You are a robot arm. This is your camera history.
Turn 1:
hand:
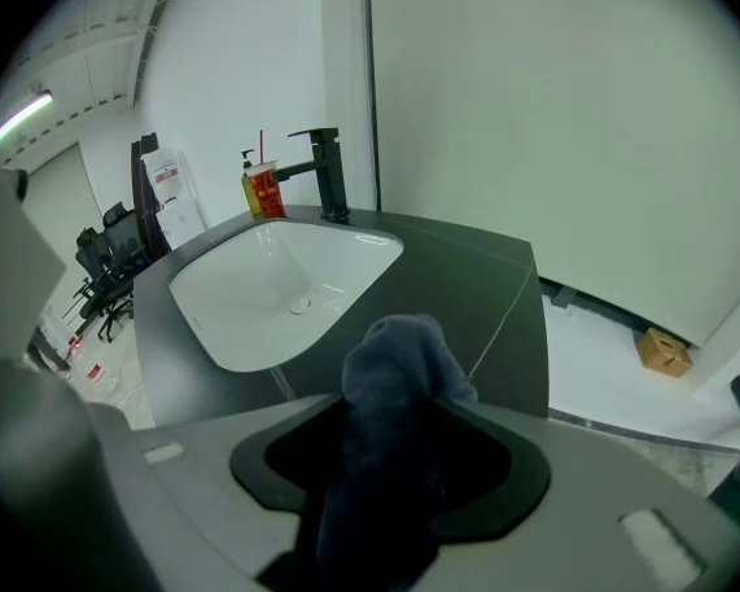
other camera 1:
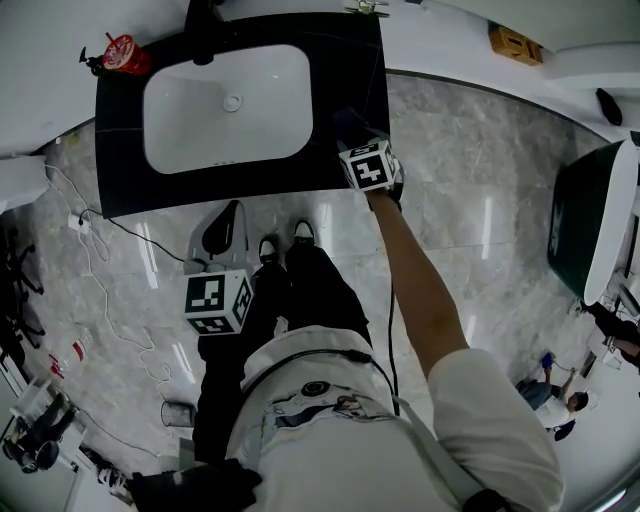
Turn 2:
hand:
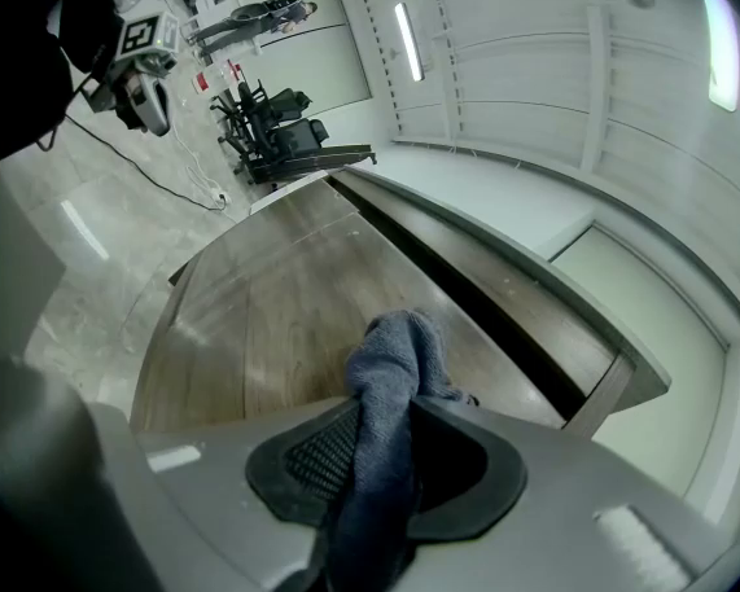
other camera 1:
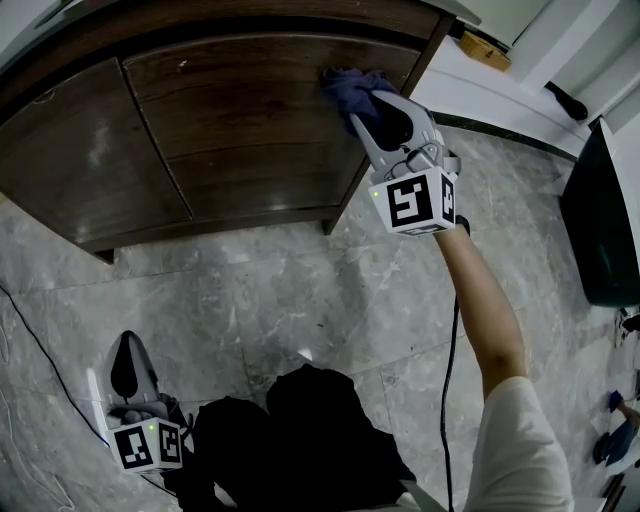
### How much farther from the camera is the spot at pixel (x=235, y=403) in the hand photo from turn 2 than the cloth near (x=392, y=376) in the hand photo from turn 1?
5.9 centimeters.

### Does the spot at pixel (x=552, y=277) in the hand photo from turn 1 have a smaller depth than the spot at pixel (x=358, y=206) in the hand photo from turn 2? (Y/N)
N.

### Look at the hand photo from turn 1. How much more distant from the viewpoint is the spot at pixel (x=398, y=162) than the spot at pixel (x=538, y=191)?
20.5 centimeters.

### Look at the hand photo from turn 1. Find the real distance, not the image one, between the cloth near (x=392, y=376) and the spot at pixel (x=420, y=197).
67.9 centimeters.

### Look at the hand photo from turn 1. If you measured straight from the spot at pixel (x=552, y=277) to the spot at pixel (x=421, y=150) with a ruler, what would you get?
60.0 centimeters.

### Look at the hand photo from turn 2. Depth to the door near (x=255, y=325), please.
20.4 centimeters.

